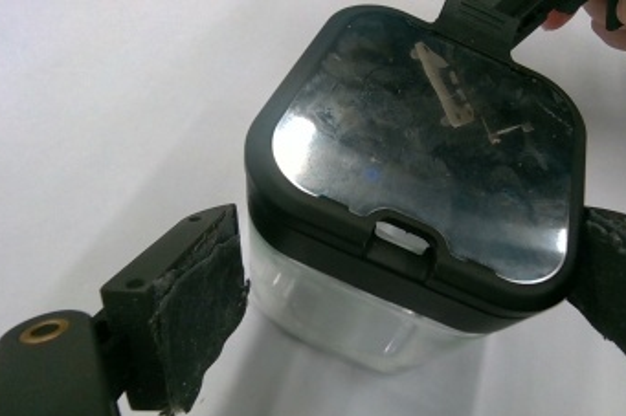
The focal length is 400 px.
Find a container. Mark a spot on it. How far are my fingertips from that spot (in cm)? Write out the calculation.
Where the fingertips would meet: pixel (401, 242), depth ≈ 11.2 cm
Container: pixel (415, 140), depth ≈ 9.1 cm
Forward = object depth − fingertip depth = 9.1 − 11.2 = -2.1 cm
Right of the fingertips ≈ 0.1 cm
Down from the fingertips ≈ -2.5 cm
Distance = √(forward² + right² + down²) = √((-2.1)² + 0.1² + (-2.5)²) = 3.3 cm
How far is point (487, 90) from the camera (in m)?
0.105
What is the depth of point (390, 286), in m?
0.081
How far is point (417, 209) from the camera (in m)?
0.081
